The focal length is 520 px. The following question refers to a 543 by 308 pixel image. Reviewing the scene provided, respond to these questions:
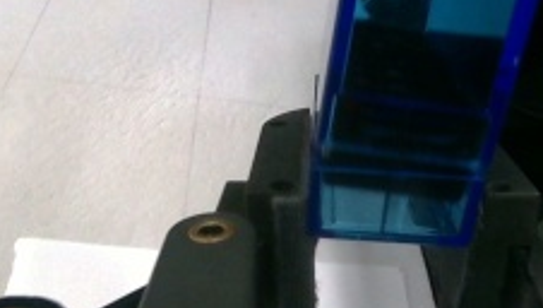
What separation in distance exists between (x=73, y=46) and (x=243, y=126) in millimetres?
105

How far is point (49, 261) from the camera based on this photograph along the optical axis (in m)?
0.205

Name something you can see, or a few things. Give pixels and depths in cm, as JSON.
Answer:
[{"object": "blue block", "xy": [419, 97], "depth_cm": 8.0}]

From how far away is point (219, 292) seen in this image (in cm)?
6.4

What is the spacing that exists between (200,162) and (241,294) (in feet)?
0.637

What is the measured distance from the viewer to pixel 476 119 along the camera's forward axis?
79 millimetres

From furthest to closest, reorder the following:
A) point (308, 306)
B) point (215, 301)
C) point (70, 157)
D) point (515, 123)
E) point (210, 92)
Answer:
point (515, 123) → point (210, 92) → point (70, 157) → point (308, 306) → point (215, 301)

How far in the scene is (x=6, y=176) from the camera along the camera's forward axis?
0.762 ft

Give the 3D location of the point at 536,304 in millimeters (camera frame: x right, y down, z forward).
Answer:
(41, 23, 74)

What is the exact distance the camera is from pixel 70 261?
0.676ft

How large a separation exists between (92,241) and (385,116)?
16.4 cm

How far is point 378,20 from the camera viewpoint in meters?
0.078

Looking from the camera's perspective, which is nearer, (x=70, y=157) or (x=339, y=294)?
(x=339, y=294)

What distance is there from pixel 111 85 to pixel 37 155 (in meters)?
0.059

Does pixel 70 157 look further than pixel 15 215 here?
Yes

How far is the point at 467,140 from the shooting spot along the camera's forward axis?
8.0cm

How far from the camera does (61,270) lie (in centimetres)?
20.2

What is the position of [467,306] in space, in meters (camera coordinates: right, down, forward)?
(0.034, 0.026, 0.085)
